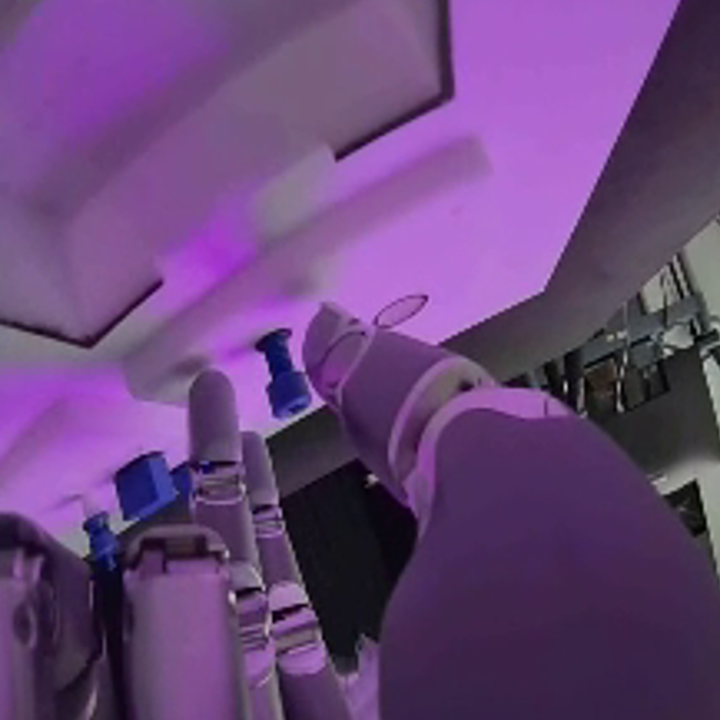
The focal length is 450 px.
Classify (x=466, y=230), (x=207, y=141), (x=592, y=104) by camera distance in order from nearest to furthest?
(x=207, y=141) → (x=592, y=104) → (x=466, y=230)

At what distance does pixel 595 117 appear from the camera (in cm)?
11.6

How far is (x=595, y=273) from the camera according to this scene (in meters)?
0.303

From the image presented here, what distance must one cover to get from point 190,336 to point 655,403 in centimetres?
155.6

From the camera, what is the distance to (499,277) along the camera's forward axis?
20.4 cm

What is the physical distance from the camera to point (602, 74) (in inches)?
3.90

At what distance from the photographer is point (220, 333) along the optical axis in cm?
12.1

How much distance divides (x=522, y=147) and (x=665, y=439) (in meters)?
1.506

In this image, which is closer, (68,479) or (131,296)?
(131,296)

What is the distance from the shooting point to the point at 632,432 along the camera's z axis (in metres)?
1.293

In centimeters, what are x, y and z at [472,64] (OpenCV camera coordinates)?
(2.1, -4.9, 8.4)

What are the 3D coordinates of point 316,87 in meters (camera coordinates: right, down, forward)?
(-0.005, -0.027, 0.054)

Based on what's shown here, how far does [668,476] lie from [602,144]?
1499 millimetres

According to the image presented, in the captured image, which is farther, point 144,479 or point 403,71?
point 144,479

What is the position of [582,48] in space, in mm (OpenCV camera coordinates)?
(48, -59, 89)

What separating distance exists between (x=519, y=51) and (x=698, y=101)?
101 mm

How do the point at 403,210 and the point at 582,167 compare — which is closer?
the point at 403,210

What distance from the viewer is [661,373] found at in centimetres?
131.5

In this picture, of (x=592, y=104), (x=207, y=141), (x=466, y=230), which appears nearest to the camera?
(x=207, y=141)

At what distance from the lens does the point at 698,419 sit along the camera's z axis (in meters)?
1.238

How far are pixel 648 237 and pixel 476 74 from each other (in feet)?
0.802

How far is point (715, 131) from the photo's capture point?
15.4 centimetres

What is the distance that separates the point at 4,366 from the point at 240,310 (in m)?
0.060
